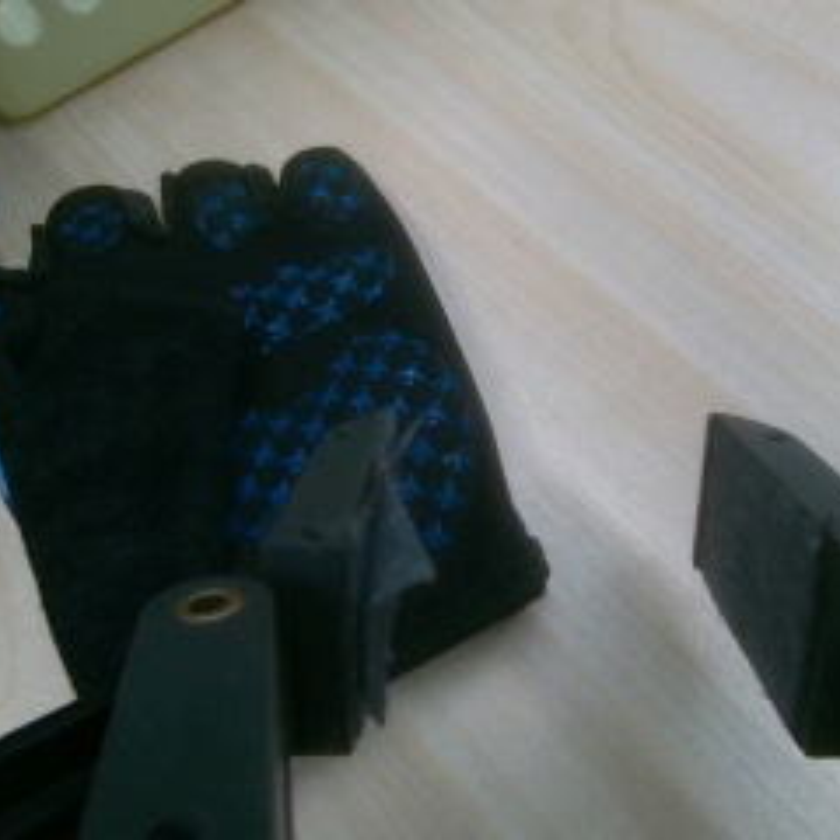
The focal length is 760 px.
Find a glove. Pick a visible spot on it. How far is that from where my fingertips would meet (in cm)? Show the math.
Where the fingertips would meet: pixel (541, 464), depth: about 11.2 cm
Glove: pixel (155, 362), depth: about 13.4 cm
Ahead = object depth - fingertip depth = 13.4 - 11.2 = 2.2 cm
Right of the fingertips: about -6.6 cm
Down from the fingertips: about -1.7 cm
Straight-line distance = sqrt(ahead^2 + right^2 + down^2) = sqrt(2.2^2 + (-6.6)^2 + (-1.7)^2) = 7.2 cm
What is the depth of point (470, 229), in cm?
16.3
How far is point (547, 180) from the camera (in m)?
0.168
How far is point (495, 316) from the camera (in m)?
0.153
